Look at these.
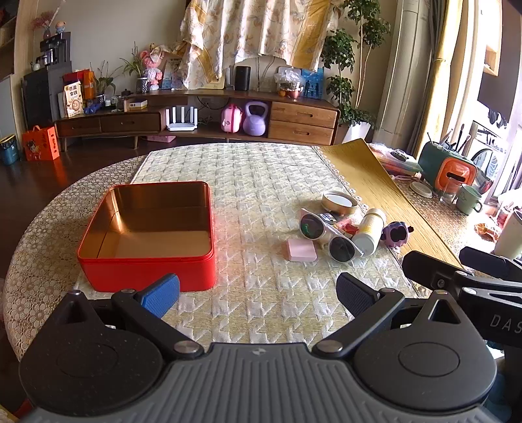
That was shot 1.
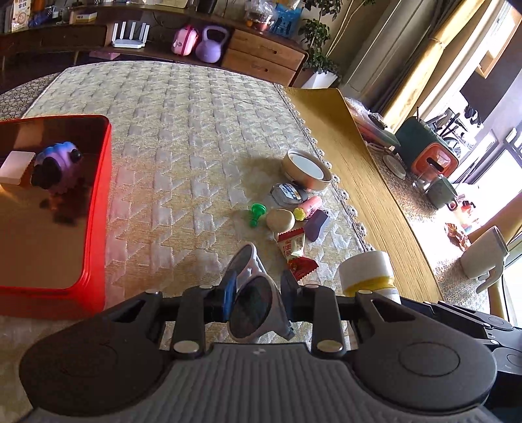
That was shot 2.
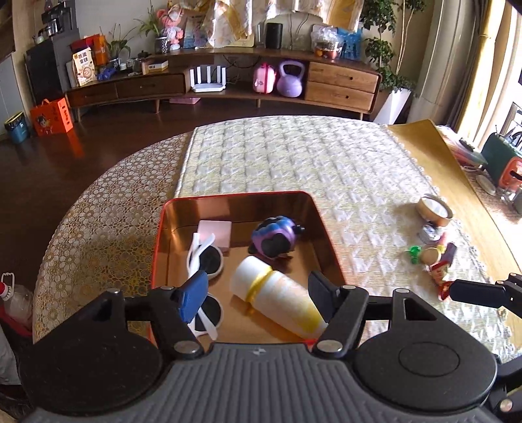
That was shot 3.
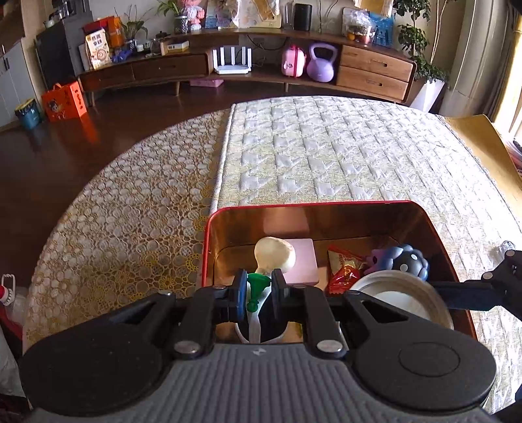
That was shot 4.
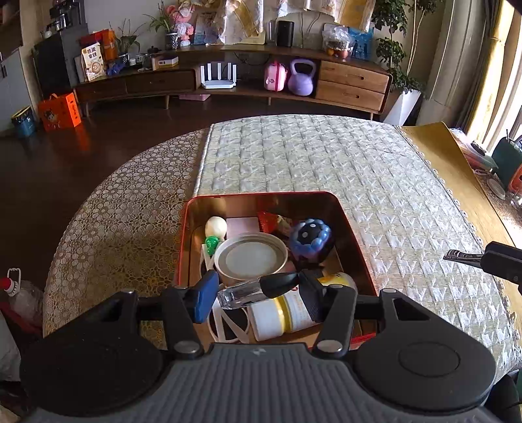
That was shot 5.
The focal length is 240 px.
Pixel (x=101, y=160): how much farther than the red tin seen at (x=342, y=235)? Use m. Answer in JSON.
{"answer_m": 0.954}
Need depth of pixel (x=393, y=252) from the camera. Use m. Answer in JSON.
{"answer_m": 0.311}
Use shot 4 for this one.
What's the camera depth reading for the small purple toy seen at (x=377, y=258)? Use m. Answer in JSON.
{"answer_m": 0.171}
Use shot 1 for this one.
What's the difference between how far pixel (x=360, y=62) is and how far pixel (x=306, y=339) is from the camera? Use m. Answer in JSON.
{"answer_m": 1.228}
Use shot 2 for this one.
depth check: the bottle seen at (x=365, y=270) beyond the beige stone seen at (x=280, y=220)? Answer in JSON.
{"answer": false}
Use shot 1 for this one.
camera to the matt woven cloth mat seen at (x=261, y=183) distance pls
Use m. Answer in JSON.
{"answer_m": 0.554}
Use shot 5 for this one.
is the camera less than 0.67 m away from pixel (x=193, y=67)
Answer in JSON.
{"answer": false}
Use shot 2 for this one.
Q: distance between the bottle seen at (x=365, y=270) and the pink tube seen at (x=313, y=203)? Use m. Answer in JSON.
{"answer_m": 0.144}
